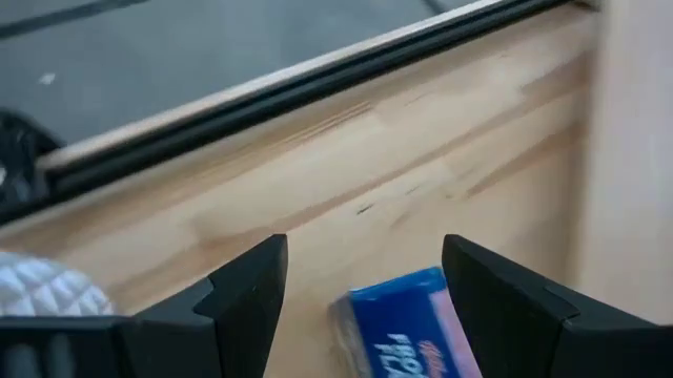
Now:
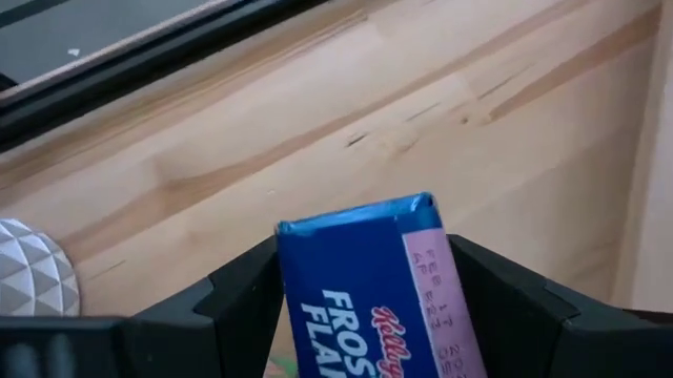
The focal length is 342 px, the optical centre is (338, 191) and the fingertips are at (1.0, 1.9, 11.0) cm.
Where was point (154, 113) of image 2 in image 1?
[195, 177]
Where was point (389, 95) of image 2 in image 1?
[391, 172]
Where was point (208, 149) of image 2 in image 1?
[243, 211]
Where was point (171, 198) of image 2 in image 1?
[209, 255]
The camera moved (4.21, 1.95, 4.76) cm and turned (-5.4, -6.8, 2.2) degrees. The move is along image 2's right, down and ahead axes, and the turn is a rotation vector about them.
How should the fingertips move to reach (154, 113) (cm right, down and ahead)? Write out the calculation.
In image 1: (195, 177)
Lens distortion: small
With the camera's turn undone = (195, 177) rotated by (5.4, 6.8, -2.2) degrees = (239, 150)
Parallax in x = 239 - 154 = 85 px
Pixels from centre = 239 - 338 = -99 px
Depth = (focal length · move right - pixels from centre · move ahead) / parallax = (342 · 4.21 - (-99) · 4.76) / 85 = (1439.82 - (-471.24)) / 85 = 1911.06 / 85 = 22.5 cm
Right of the camera ≈ -12.3 cm
Down from the camera ≈ -5.2 cm
Offset = (right, down, depth) - fingertips = (-12.3, -5.2, 22.5) - (1.0, 1.9, 11.0) = (-13.3, -7.1, 11.5) cm
Between the fingers? no
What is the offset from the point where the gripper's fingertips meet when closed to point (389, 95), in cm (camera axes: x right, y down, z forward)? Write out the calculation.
In image 1: (391, 172)
Lens distortion: small
With the camera's turn undone = (391, 172) rotated by (5.4, 6.8, -2.2) degrees = (433, 136)
Parallax in x = 433 - 389 = 44 px
Pixels from centre = 433 - 338 = 95 px
Depth = (focal length · move right - pixels from centre · move ahead) / parallax = (342 · 4.21 - 95 · 4.76) / 44 = (1439.82 - 452.2) / 44 = 987.62 / 44 = 22.4 cm
Right of the camera = (x - centre x) · depth / focal length = (389 - 338) · 22.4 / 342 = 3.3 cm
Down from the camera = (y - centre y) · depth / focal length = (95 - 191) · 22.4 / 342 = -6.3 cm
Offset = (right, down, depth) - fingertips = (3.3, -6.3, 22.4) - (1.0, 1.9, 11.0) = (2.3, -8.2, 11.4) cm
Between the fingers? no
